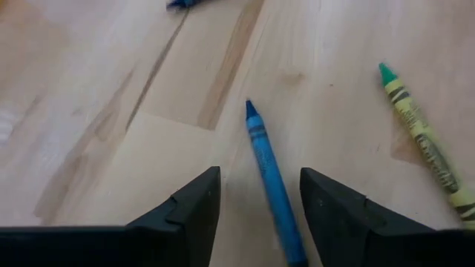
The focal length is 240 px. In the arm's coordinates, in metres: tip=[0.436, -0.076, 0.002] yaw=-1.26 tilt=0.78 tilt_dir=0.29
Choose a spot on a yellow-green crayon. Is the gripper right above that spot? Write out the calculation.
Yellow-green crayon: pixel (461, 196)
Going straight down, the gripper lands at: (261, 177)
Gap right in the image ≈ 0.087 m
Gap up in the image ≈ -0.009 m
Image right, in the arm's axes = (cos(yaw), sin(yaw)) = (cos(-1.26), sin(-1.26)) = (0.306, -0.952)
Image up, in the arm's axes = (-sin(yaw), cos(yaw)) = (0.952, 0.306)
Move = gap right × image right + gap up × image up = 0.087 × (0.306, -0.952) + (-0.009) × (0.952, 0.306) = (0.018, -0.086) m
Goal = tip + move = (0.436, -0.076) + (0.018, -0.086) = (0.454, -0.162) m
Distance to move = √(0.018² + (-0.086)²) = 0.088 m
Lined up (within 0.02 m)? 0.088 ≥ 0.02, so no
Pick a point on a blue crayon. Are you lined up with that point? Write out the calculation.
Blue crayon: pixel (277, 199)
Going straight down, the gripper lands at: (261, 177)
Gap right in the image ≈ 0.006 m
Gap up in the image ≈ -0.010 m
Image right, in the arm's axes = (cos(yaw), sin(yaw)) = (cos(-1.26), sin(-1.26)) = (0.306, -0.952)
Image up, in the arm's axes = (-sin(yaw), cos(yaw)) = (0.952, 0.306)
Move = gap right × image right + gap up × image up = 0.006 × (0.306, -0.952) + (-0.010) × (0.952, 0.306) = (-0.008, -0.009) m
Goal = tip + move = (0.436, -0.076) + (-0.008, -0.009) = (0.428, -0.085) m
Distance to move = √((-0.008)² + (-0.009)²) = 0.012 m
Lined up (within 0.02 m)? 0.012 < 0.02, so yes
